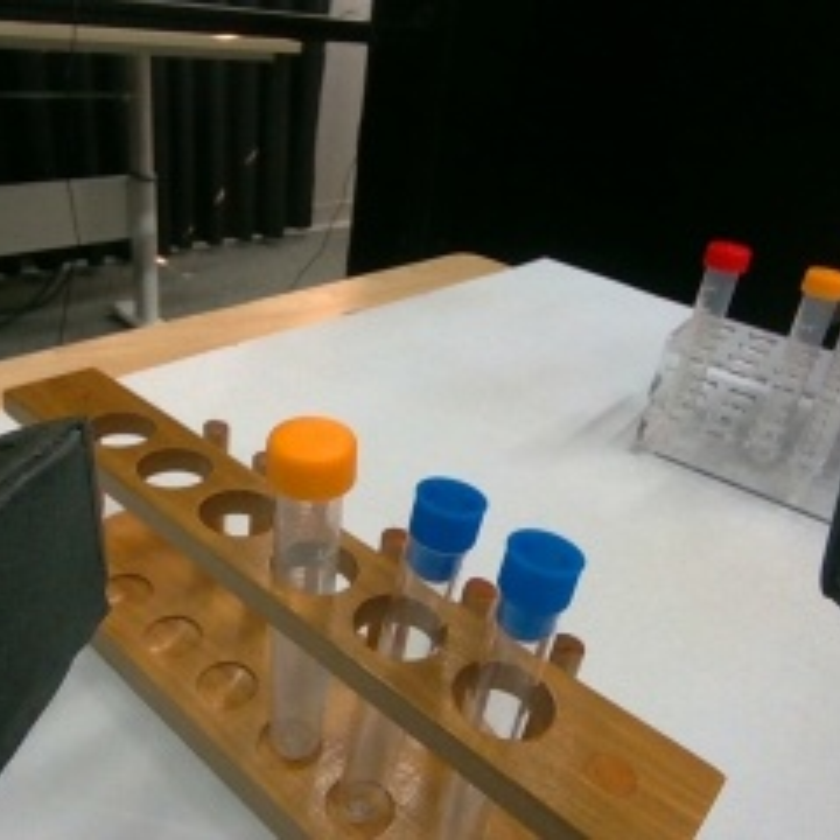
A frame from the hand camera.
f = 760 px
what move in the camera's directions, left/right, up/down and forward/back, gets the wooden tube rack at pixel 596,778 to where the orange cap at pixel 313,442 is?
left: 6.0 cm, up: 6.7 cm, forward: 2.2 cm
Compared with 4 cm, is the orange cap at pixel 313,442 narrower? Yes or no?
yes
